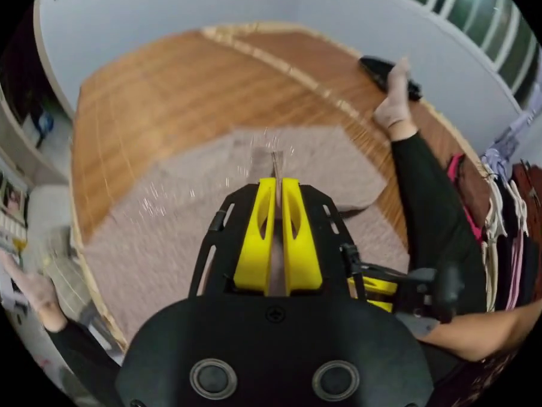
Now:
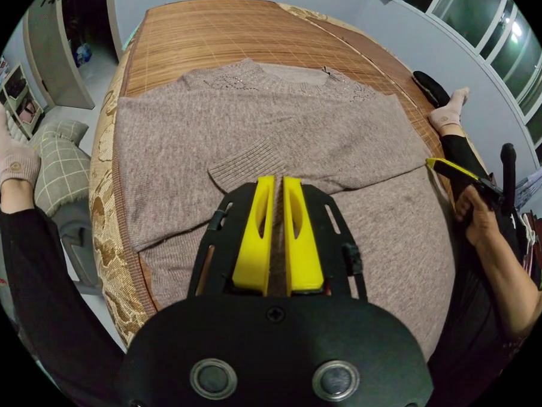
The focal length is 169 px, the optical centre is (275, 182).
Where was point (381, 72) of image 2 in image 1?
[311, 87]
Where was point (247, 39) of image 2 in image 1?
[159, 122]
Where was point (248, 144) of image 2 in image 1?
[166, 268]
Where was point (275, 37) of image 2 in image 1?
[187, 101]
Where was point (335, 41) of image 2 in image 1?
[258, 66]
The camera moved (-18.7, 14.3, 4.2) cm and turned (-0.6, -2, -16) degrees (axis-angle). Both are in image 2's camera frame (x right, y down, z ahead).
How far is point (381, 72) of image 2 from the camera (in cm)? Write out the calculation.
Match in image 1: (311, 87)
Lens distortion: too large to triangulate
Depth ≈ 54.8 cm
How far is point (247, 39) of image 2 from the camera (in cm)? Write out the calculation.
Match in image 1: (159, 122)
Lens distortion: too large to triangulate
Depth ≈ 38.5 cm
